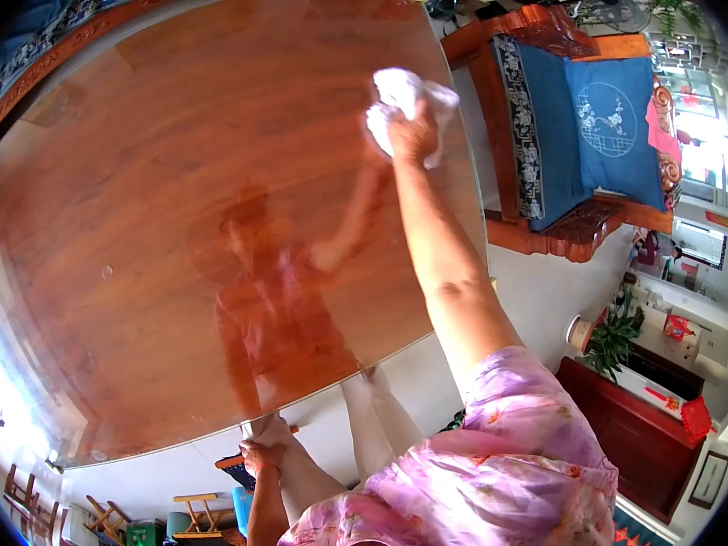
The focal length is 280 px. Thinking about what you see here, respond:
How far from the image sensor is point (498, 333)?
0.251 meters

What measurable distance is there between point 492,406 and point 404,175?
12.70 inches

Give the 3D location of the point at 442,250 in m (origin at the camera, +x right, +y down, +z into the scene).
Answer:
(0.096, -0.027, 0.331)

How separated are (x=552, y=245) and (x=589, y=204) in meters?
0.496

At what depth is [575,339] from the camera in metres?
2.239

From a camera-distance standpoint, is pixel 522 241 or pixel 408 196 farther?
pixel 522 241

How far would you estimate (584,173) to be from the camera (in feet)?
3.027

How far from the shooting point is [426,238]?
0.350 metres

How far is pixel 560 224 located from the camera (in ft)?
3.014

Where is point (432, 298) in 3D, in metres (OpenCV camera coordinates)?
(0.083, 0.030, 0.331)

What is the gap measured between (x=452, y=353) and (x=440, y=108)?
409 mm

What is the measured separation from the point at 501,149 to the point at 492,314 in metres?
0.850

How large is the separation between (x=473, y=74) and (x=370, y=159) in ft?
2.333

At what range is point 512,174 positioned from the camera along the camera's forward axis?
0.865m

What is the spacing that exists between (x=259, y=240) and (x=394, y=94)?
335mm

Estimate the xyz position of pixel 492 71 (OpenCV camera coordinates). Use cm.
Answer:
(44.0, -68.6, 69.3)

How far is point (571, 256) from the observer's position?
77.2cm

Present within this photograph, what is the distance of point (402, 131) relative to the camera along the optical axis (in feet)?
1.286

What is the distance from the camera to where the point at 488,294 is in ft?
0.949
